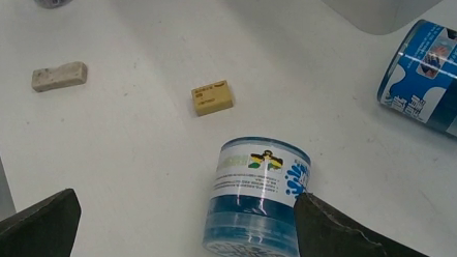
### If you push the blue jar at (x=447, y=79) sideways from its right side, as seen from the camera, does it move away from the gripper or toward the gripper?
toward the gripper

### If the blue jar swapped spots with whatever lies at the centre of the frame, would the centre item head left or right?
right

